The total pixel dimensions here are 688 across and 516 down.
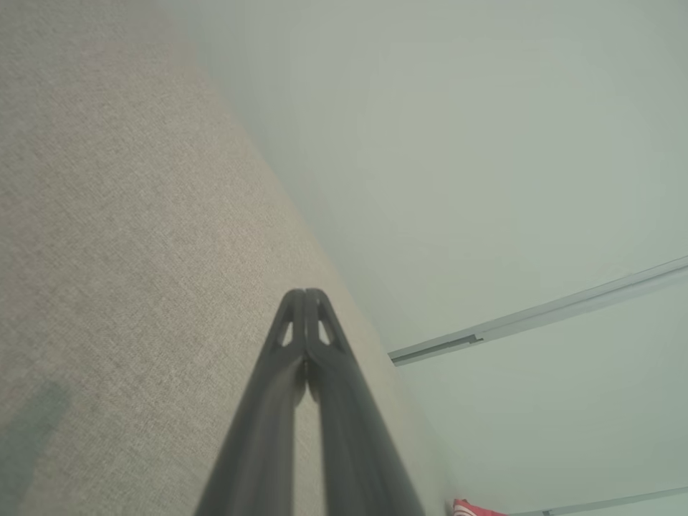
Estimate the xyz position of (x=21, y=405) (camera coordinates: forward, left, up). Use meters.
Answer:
(0.111, 0.113, -0.052)

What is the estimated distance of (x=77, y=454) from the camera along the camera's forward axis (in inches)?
4.79

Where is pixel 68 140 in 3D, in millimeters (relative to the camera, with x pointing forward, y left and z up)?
(159, 138, 59)

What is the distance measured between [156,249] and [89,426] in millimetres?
92

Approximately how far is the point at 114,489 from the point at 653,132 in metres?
0.699

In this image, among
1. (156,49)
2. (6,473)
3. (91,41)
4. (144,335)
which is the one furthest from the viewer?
(156,49)

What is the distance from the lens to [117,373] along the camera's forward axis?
14.4 centimetres

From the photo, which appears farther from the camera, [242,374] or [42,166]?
[242,374]

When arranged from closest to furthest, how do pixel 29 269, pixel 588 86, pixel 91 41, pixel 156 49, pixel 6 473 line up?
pixel 6 473, pixel 29 269, pixel 91 41, pixel 156 49, pixel 588 86

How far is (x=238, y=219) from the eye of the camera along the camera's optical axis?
0.904ft

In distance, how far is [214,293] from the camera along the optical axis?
21.5 cm

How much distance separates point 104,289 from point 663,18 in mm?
652

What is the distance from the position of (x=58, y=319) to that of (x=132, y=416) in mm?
52

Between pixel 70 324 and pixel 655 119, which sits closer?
pixel 70 324

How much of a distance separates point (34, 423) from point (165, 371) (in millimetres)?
57

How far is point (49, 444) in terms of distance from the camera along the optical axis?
0.115m

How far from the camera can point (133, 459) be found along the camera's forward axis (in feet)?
0.459

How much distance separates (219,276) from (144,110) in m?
0.123

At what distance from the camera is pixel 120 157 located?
18.6 cm

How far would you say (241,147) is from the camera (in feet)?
1.115

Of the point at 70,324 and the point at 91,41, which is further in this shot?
the point at 91,41

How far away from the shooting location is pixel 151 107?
0.751 ft

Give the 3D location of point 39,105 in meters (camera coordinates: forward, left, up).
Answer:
(0.151, 0.147, 0.074)
